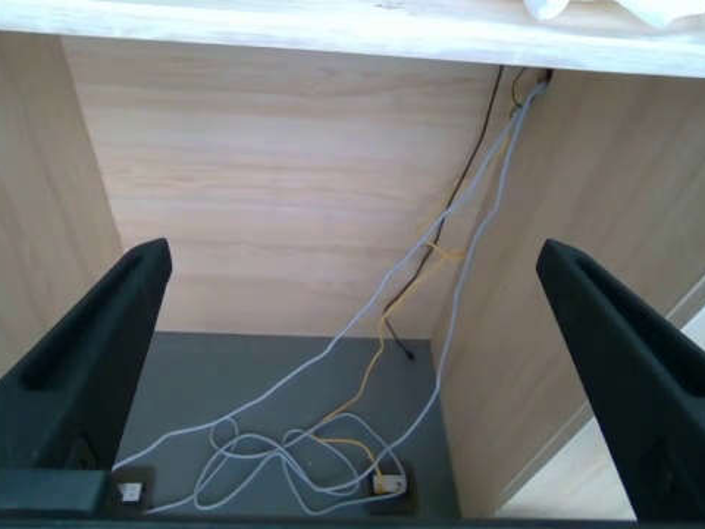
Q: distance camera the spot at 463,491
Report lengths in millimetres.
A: Maybe 1057 millimetres.
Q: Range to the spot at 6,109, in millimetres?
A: Somewhere near 625 millimetres.
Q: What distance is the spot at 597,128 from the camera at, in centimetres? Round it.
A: Roughly 67 centimetres.
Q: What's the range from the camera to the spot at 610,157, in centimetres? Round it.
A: Roughly 64 centimetres from the viewpoint.
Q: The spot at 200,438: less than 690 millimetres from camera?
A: No
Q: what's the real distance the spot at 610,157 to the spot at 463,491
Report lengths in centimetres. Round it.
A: It comes to 75 centimetres.
